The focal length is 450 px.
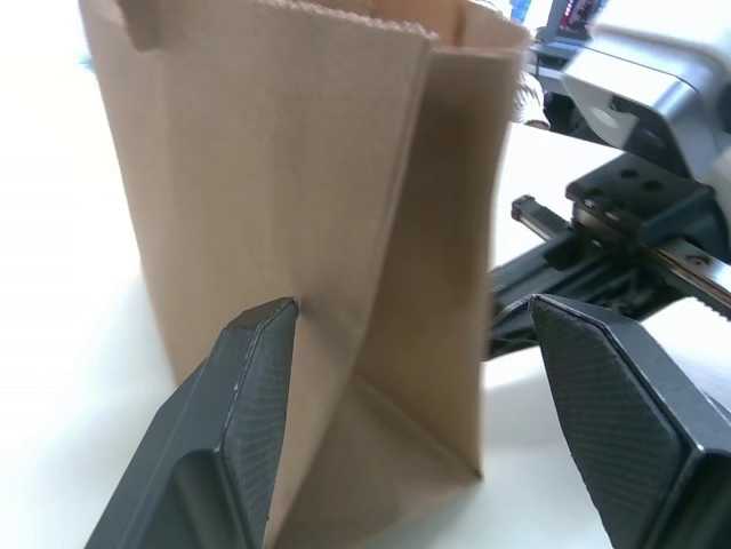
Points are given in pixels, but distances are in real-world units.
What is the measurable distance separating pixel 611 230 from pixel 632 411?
3.92 inches

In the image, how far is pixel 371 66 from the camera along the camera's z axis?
0.237 feet

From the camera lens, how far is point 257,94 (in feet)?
0.31

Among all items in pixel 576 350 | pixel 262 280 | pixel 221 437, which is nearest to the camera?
pixel 221 437

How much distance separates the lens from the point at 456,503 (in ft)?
0.53

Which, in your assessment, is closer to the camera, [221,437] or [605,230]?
[221,437]

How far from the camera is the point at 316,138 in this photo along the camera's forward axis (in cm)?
8.4

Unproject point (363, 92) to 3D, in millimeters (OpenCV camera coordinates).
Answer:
(0, -31, 75)

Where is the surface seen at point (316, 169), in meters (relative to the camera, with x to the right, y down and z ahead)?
(-0.009, -0.021, 0.086)

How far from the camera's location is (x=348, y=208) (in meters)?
0.08

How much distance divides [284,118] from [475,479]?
0.482 ft

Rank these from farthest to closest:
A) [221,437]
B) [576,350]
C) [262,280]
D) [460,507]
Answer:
[460,507]
[262,280]
[576,350]
[221,437]

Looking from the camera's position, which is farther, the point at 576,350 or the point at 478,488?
the point at 478,488

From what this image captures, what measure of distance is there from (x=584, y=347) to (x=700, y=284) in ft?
0.28

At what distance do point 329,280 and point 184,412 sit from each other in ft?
0.13

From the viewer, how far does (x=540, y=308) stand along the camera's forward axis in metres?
0.10

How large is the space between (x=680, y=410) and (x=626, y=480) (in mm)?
14

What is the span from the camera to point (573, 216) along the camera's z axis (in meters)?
0.16

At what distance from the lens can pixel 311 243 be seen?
9.4 cm

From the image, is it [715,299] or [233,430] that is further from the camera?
[715,299]

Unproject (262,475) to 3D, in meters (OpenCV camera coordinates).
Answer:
(-0.016, 0.031, 0.071)

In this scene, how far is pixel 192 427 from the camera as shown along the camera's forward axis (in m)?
0.06
